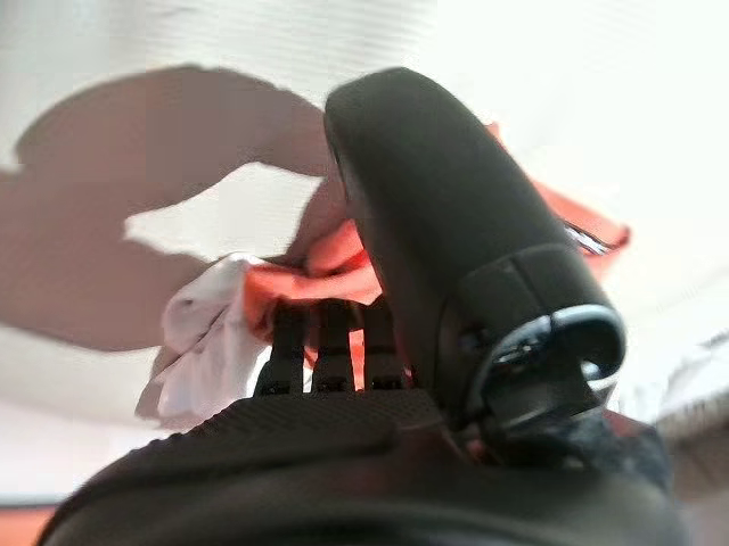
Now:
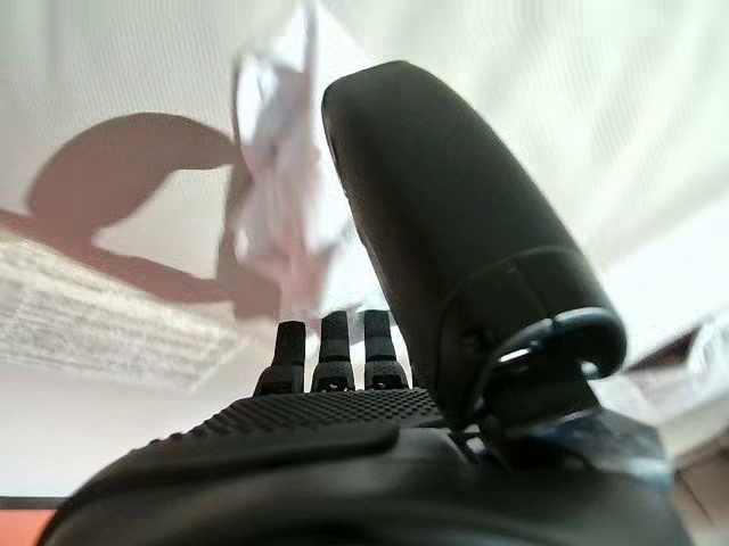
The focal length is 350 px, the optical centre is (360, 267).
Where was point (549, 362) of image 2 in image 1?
on the gripper
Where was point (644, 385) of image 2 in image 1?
hidden
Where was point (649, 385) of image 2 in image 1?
hidden
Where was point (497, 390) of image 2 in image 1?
on the gripper
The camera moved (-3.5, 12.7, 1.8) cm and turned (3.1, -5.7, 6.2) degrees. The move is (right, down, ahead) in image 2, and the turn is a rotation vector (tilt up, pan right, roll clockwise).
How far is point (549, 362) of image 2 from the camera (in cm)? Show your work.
In image 1: it moves with the camera, so can't triangulate
Depth by eye ≈ 5.0 cm
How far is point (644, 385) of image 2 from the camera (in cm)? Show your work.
In image 1: hidden, so can't triangulate
Depth by eye ≈ 73.7 cm
